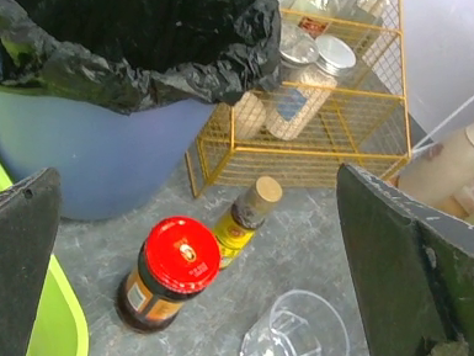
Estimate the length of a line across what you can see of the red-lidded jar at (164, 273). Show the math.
True size ≈ 5.6 cm
Opposite edges: (140, 249), (189, 298)
Size in the image = √((189 - 140)² + (298 - 249)²) = 69 px
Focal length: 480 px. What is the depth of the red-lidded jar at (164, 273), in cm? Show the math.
Depth = focal length × true size / size in the image = 480 × 5.6 / 69 = 39.0 cm
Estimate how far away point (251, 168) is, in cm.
67.0
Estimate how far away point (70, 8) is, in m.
0.51
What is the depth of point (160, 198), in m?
0.59
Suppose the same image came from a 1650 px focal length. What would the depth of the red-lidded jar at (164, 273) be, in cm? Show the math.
Depth = focal length × true size / size in the image = 1650 × 5.6 / 69 = 133.9 cm
